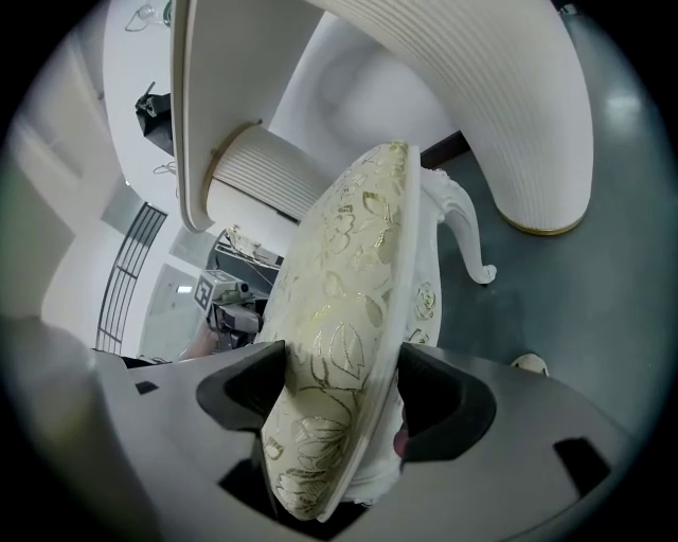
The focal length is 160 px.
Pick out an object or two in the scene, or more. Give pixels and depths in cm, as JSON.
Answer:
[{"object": "seat", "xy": [350, 307], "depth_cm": 8.2}]

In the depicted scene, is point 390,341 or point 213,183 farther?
point 213,183

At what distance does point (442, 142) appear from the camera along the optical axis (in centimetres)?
53.1

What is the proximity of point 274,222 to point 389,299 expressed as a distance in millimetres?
491

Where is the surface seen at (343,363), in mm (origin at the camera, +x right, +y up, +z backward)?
(2, -47, -70)

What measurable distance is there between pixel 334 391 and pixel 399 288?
0.202 ft

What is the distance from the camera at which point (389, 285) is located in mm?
81

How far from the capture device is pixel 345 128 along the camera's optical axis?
1.995 ft

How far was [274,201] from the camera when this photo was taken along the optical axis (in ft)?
1.474

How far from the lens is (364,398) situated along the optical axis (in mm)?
62

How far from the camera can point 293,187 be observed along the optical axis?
46.0 cm

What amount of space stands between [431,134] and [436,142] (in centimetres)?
4.5

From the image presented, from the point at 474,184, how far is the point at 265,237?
2.620 feet

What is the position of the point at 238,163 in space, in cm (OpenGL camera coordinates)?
(-29.5, 30.0, -37.2)

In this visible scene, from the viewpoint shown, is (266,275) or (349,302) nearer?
(349,302)

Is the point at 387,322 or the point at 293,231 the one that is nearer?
the point at 387,322

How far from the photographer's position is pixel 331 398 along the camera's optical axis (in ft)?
0.215

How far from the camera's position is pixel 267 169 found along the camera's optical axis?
415mm
